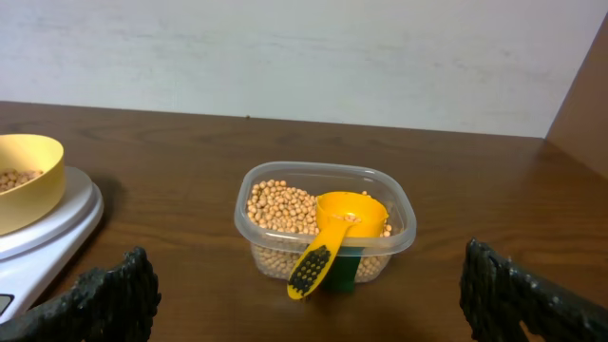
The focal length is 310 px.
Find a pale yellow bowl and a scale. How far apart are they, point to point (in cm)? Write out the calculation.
Pale yellow bowl: pixel (30, 152), depth ≈ 30.9 cm
Scale: pixel (39, 247), depth ≈ 26.6 cm
Difference across the image ≈ 9.6 cm
Depth difference = 30.9 - 26.6 = 4.3 cm
Straight-line distance = √(difference across the image² + depth difference²) = √(9.6² + 4.3²) = 10.5 cm
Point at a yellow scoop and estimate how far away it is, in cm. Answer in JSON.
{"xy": [351, 214], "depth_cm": 30.8}
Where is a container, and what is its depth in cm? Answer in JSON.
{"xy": [277, 247], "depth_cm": 23.8}
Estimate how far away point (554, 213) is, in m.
0.423
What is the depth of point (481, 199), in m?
0.436
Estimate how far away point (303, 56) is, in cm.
55.4
